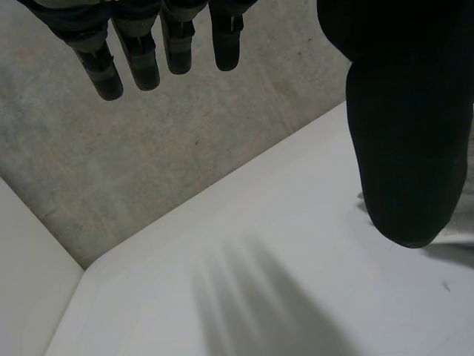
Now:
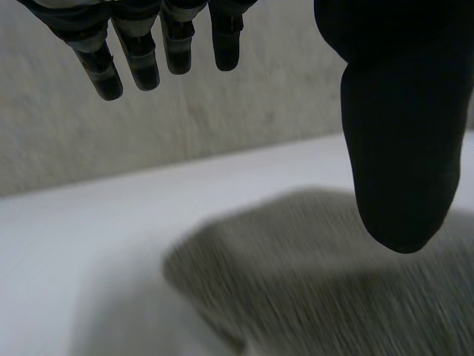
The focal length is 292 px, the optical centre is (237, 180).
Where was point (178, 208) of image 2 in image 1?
[317, 171]
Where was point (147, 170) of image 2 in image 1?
[259, 155]
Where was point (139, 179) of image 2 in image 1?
[259, 164]
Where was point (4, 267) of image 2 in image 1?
[214, 255]
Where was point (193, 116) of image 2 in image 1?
[281, 92]
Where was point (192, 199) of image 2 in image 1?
[324, 161]
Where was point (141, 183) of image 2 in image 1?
[263, 166]
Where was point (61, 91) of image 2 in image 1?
[172, 115]
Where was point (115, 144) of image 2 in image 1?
[226, 142]
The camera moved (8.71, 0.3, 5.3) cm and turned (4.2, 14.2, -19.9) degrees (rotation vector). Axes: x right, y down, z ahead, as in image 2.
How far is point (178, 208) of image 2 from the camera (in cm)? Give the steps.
In image 1: (317, 171)
Lens distortion: small
Corrected for the turn = (317, 171) rotated by (-4.2, -14.2, 19.9) degrees = (239, 207)
Parallax in x = 239 − 178 = 61 px
Pixels from centre = 239 − 237 = 2 px
Depth = (focal length × move right − pixels from centre × move ahead) ÷ parallax = (292 × 8.71 − 2 × 5.3) ÷ 61 = (2543.32 − 10.6) ÷ 61 = 2532.72 ÷ 61 = 41.5 cm
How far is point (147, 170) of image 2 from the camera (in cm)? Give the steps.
In image 1: (259, 155)
Lens distortion: small
Corrected for the turn = (259, 155) rotated by (-4.2, -14.2, 19.9) degrees = (191, 172)
Parallax in x = 191 − 147 = 44 px
Pixels from centre = 191 − 237 = -46 px
Depth = (focal length × move right − pixels from centre × move ahead) ÷ parallax = (292 × 8.71 − (-46) × 5.3) ÷ 44 = (2543.32 − (-243.8)) ÷ 44 = 2787.12 ÷ 44 = 63.3 cm
